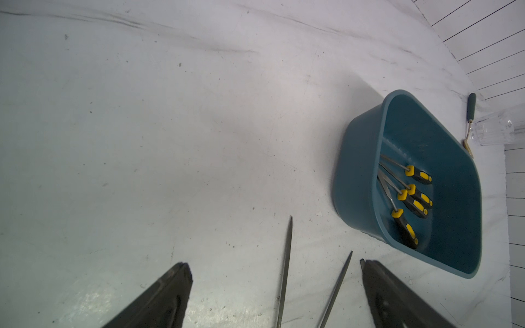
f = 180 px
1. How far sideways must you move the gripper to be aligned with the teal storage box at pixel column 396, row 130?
Right 18.2 cm
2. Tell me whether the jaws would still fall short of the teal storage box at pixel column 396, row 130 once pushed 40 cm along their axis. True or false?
False
